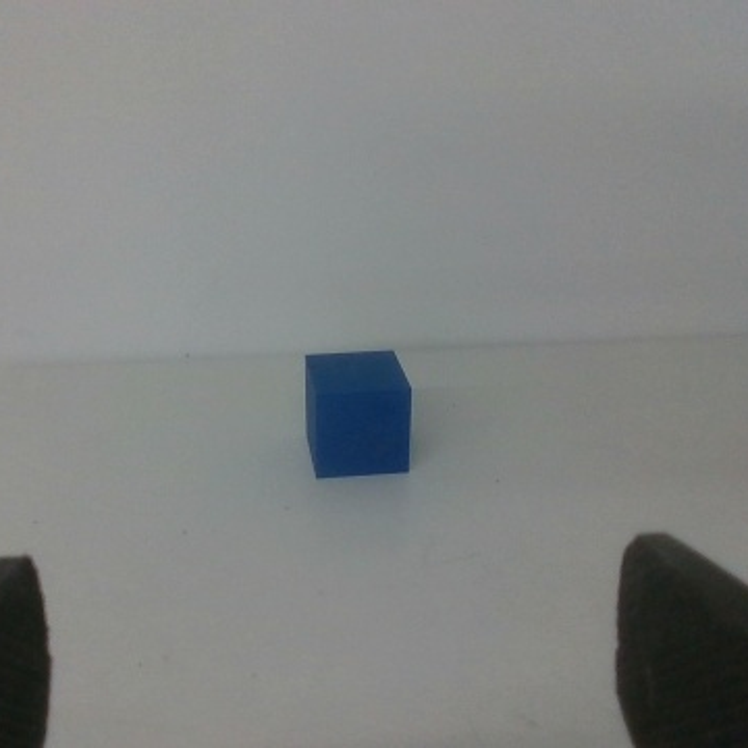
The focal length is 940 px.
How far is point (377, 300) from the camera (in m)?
0.65
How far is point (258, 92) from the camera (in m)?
0.59
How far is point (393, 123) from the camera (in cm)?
59.9
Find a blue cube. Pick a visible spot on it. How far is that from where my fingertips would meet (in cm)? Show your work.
Where the fingertips would meet: at (349, 604), depth ≈ 11.9 cm
Blue cube: at (358, 387), depth ≈ 48.7 cm
Forward = object depth - fingertip depth = 48.7 - 11.9 = 36.8 cm
Right of the fingertips ≈ 1.6 cm
Down from the fingertips ≈ -2.4 cm
Total distance = √(forward² + right² + down²) = √(36.8² + 1.6² + (-2.4)²) = 36.9 cm
